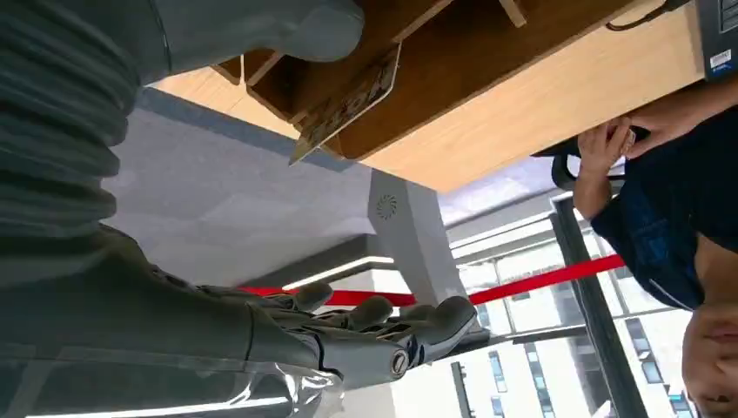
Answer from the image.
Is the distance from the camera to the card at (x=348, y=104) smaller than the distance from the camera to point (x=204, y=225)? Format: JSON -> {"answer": true}
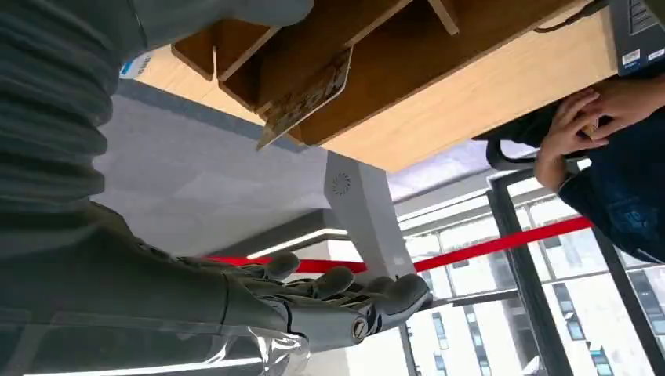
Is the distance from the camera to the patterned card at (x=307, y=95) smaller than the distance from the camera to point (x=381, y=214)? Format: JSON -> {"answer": true}
